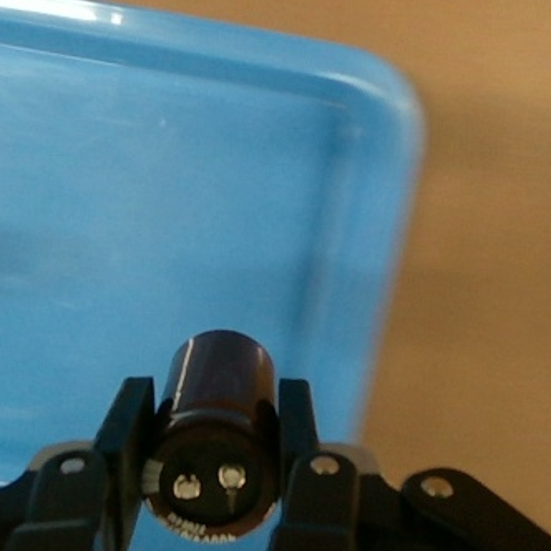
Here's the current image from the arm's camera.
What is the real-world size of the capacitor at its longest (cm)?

5.0cm.

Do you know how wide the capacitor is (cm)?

2.5cm.

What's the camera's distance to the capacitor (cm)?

12.8cm.

